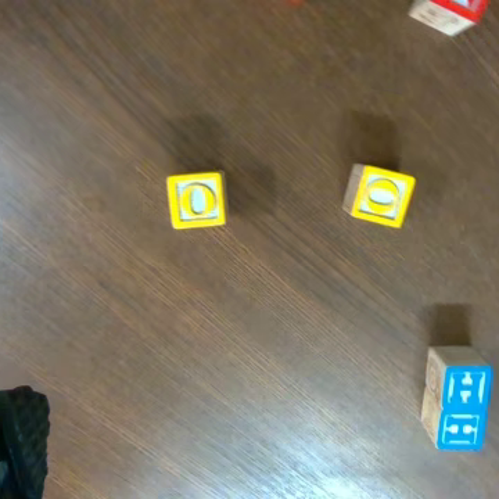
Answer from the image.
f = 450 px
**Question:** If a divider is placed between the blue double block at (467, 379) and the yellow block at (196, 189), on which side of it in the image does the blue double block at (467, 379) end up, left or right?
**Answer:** right

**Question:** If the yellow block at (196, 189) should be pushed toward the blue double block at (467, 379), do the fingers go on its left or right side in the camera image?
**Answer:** left

